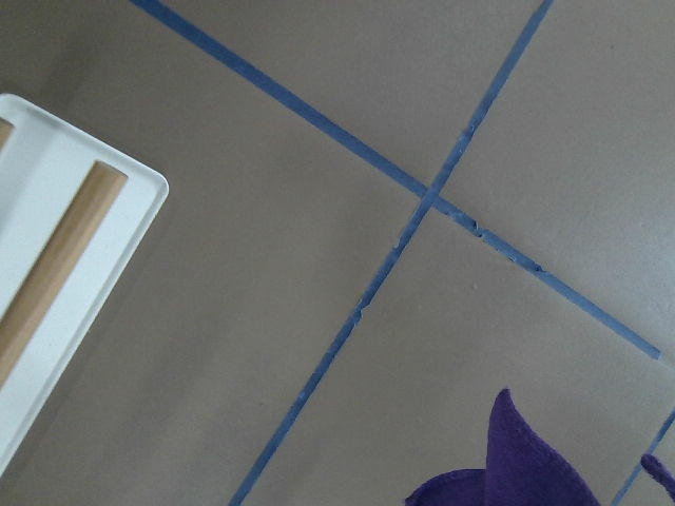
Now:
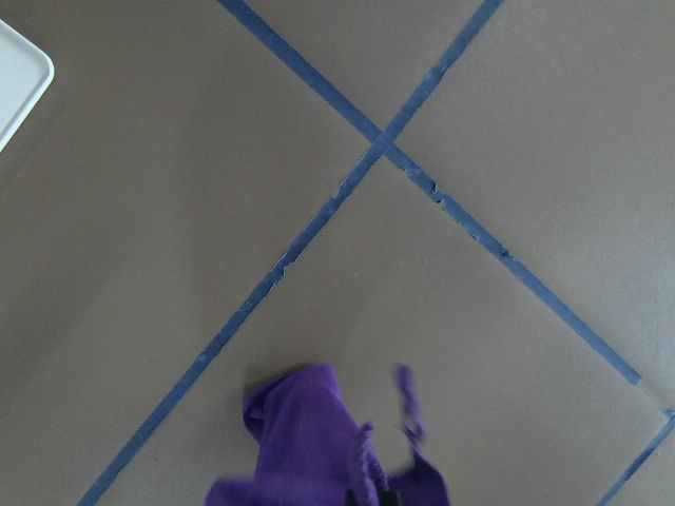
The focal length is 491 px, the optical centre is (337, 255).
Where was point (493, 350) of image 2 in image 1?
[536, 350]
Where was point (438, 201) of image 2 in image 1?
[479, 236]
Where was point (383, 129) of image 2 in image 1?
[429, 185]
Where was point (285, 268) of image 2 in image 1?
[362, 310]
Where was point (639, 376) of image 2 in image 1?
[659, 351]
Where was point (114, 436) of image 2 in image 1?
[238, 472]
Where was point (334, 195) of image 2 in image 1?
[396, 245]
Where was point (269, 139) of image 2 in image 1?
[340, 210]
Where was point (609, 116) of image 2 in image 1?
[609, 142]
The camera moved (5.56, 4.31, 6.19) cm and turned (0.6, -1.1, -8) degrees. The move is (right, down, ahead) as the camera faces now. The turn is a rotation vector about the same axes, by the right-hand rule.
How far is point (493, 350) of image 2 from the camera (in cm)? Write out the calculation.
In image 1: (536, 350)
Lens distortion: small
Without the rotation = (536, 350) rotated by (-0.6, 1.1, 8) degrees = (532, 384)
Parallax in x = 532 − 493 = 39 px
Pixels from centre = 532 − 337 = 195 px
Depth = (focal length × move right − pixels from centre × move ahead) / parallax = (491 × 5.56 − 195 × 6.19) / 39 = (2729.96 − 1207.05) / 39 = 1522.91 / 39 = 39.0 cm
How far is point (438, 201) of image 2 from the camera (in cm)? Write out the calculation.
In image 1: (479, 236)
Lens distortion: small
Without the rotation = (479, 236) rotated by (-0.6, 1.1, 8) degrees = (490, 262)
Parallax in y = 262 − 201 = 61 px
Pixels from centre = 262 − 255 = 7 px
Depth = (focal length × move down − pixels from centre × move ahead) / parallax = (491 × 4.31 − 7 × 6.19) / 61 = (2116.21 − 43.33) / 61 = 2072.88 / 61 = 34.0 cm
